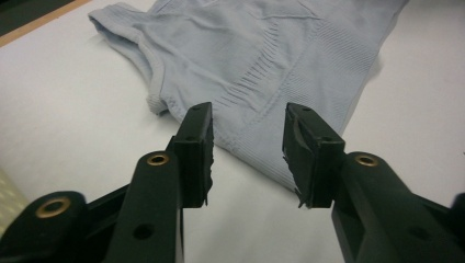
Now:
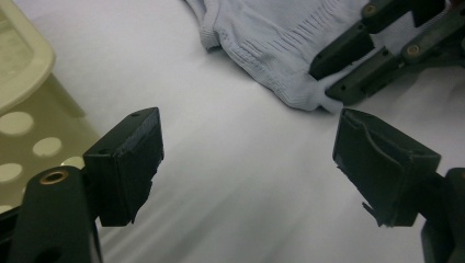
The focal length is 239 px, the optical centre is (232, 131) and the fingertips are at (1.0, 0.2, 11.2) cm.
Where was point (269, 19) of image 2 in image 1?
[214, 74]
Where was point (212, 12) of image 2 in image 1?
[157, 78]
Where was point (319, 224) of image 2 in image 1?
out of view
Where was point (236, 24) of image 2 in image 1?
[182, 88]
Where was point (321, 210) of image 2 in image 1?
out of view
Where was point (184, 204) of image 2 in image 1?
out of view
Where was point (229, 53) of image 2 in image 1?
[179, 119]
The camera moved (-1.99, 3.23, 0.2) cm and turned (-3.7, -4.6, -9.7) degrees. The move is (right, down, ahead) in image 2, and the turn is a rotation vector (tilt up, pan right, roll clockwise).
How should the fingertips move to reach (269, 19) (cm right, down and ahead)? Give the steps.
Same point in image 1: (214, 74)
Lens distortion: small
Corrected for the turn = (214, 74) rotated by (3.7, 4.6, 9.7) degrees = (244, 57)
Disparity in y = 57 - 19 = 38 px
Pixels from centre = 57 - 131 = -74 px
Depth = (focal length * move down - pixels from centre * move ahead) / disparity = (239 * 3.23 - (-74) * 0.2) / 38 = (771.97 - (-14.8)) / 38 = 786.77 / 38 = 20.7 cm
Right of the camera = (x - centre x) * depth / focal length = (269 - 232) * 20.7 / 239 = 3.2 cm
Down from the camera = (y - centre y) * depth / focal length = (19 - 131) * 20.7 / 239 = -9.7 cm
Offset = (right, down, depth) - fingertips = (3.2, -9.7, 20.7) - (1.0, 0.2, 11.2) = (2.2, -9.9, 9.5) cm
Between the fingers? no
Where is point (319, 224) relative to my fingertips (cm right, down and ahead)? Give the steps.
Same point in image 1: out of view, so can't triangulate
Depth by eye ≈ 12.0 cm
Right of the camera = (x - centre x) * depth / focal length = (319 - 232) * 12.0 / 239 = 4.4 cm
Down from the camera = (y - centre y) * depth / focal length = (224 - 131) * 12.0 / 239 = 4.7 cm
Offset = (right, down, depth) - fingertips = (4.4, 4.7, 12.0) - (1.0, 0.2, 11.2) = (3.4, 4.5, 0.8) cm
Between the fingers? no
